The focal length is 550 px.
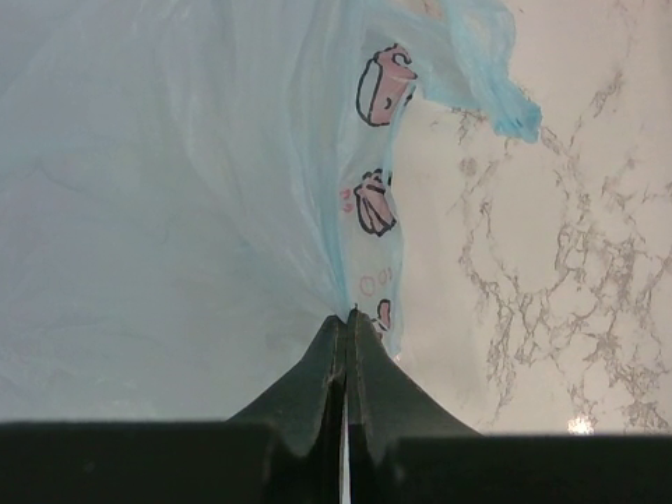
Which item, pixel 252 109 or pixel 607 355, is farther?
pixel 607 355

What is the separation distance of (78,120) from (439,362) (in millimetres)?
270

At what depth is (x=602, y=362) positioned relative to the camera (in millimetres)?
412

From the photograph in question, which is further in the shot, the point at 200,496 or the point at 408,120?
the point at 408,120

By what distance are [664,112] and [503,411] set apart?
0.834 feet

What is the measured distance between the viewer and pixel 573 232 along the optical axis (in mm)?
393

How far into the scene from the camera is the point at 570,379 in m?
0.406

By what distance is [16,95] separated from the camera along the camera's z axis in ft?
0.969

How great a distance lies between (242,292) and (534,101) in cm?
23.6

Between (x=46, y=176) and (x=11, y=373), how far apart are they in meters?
0.112

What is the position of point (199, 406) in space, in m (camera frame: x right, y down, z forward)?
(-0.083, 0.095, 0.335)

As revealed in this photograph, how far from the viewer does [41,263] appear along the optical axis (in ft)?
1.003

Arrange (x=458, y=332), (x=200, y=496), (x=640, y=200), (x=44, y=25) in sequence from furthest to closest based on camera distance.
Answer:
(x=640, y=200) → (x=458, y=332) → (x=44, y=25) → (x=200, y=496)

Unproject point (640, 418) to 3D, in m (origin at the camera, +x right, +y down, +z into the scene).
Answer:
(0.244, 0.133, 0.427)

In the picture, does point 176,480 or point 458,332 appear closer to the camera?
point 176,480

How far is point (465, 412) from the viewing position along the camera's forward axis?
1.267 feet

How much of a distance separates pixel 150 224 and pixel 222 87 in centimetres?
8.9

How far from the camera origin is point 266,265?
32.9 centimetres

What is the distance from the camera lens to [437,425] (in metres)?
0.078

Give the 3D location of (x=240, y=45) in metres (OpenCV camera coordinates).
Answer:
(-0.054, -0.119, 0.316)

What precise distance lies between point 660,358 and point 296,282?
11.98 inches

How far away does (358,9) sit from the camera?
1.035 ft

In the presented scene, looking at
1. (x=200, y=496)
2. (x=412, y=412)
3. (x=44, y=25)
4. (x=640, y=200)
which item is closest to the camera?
(x=200, y=496)
